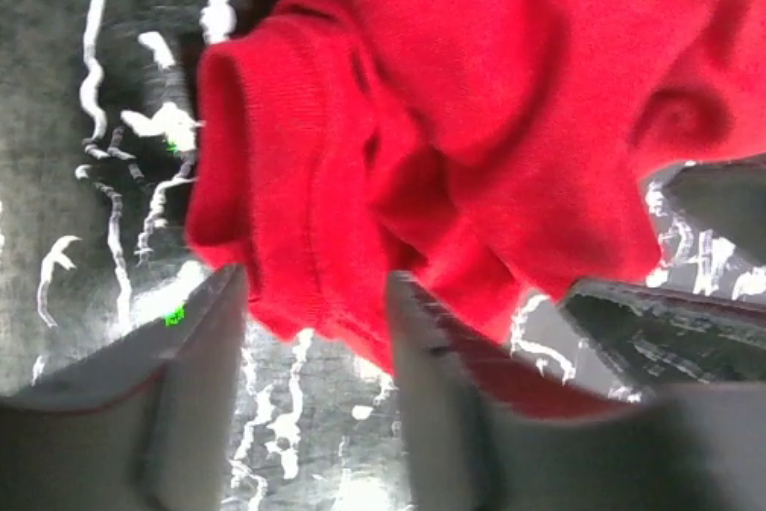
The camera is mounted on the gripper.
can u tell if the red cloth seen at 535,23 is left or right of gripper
right
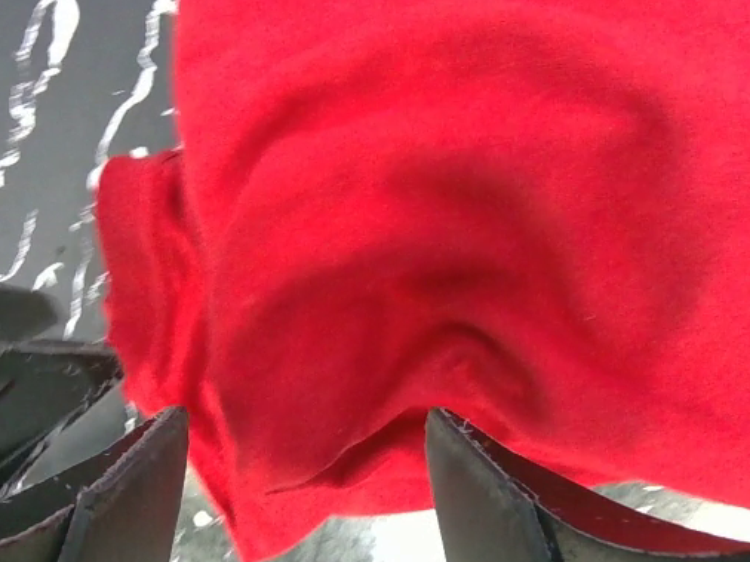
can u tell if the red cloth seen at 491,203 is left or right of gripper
right
